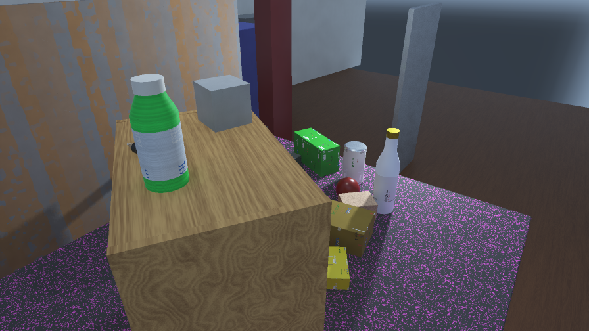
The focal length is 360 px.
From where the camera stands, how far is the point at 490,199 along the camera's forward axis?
8.152 feet

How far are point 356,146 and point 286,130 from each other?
153.2cm

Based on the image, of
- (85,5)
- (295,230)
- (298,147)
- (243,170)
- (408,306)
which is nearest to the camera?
(295,230)

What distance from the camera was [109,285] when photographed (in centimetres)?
74.5

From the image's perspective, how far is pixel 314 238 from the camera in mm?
384

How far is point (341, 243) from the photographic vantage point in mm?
824

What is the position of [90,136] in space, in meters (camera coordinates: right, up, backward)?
(-0.563, 0.081, -0.990)

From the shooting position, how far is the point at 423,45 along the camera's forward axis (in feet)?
7.783

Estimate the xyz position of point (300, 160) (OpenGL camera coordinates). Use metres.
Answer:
(0.021, 0.017, -1.204)

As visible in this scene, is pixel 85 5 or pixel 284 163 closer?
pixel 284 163

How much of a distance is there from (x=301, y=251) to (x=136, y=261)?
162 millimetres

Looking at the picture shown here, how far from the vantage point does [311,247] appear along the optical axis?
1.273ft

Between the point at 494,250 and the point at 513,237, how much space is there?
83 millimetres

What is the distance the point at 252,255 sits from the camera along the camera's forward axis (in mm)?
360

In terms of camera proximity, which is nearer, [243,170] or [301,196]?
[301,196]

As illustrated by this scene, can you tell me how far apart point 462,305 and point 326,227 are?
18.96 inches

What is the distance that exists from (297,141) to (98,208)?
64.5 cm

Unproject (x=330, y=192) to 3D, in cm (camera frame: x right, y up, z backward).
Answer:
(10.5, -7.8, -105.6)

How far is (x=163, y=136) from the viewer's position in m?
0.354

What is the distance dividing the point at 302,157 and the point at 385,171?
369 mm

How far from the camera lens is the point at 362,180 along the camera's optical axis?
1090 millimetres

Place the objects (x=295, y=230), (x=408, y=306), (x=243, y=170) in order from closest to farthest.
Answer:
(x=295, y=230), (x=243, y=170), (x=408, y=306)

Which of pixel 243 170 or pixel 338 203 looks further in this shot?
pixel 338 203
